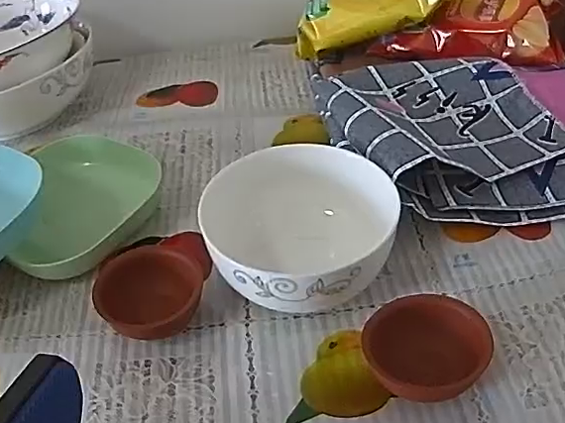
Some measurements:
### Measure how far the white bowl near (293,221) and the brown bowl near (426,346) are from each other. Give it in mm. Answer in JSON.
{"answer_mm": 136}

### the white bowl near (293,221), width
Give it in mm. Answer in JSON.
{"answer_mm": 121}

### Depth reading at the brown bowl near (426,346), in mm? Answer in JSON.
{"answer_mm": 339}

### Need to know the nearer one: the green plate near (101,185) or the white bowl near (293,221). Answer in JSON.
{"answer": "white bowl"}

